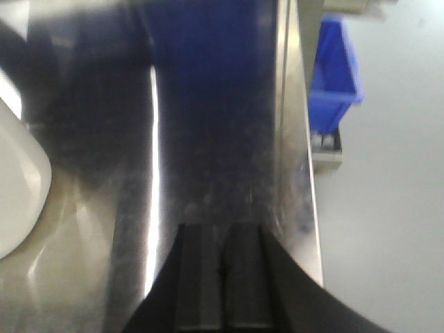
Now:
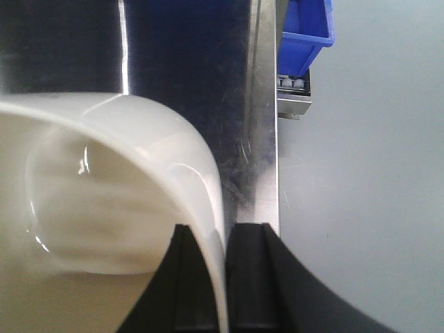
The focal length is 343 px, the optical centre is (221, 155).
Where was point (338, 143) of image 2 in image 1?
[376, 201]
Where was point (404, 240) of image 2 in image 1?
out of view
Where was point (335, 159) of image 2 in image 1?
[374, 219]
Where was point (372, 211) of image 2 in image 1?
[421, 277]
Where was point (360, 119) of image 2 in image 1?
[397, 175]
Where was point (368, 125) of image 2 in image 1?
[407, 182]
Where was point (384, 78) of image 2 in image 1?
[419, 132]
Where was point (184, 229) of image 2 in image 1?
on the gripper
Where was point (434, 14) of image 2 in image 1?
out of view
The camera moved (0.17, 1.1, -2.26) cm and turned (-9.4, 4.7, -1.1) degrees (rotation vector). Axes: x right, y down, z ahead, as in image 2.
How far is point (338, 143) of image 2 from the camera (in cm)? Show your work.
In image 1: (376, 201)
Lens distortion: small
Without the rotation = (376, 201) rotated by (9.4, -4.7, 1.1) degrees = (342, 146)
Disparity in x = 342 - 338 = 4 px, too small to triangulate
Estimated depth ≈ 118.8 cm
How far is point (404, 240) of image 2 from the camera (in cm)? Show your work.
In image 1: out of view, so can't triangulate
Estimated depth ≈ 106.0 cm
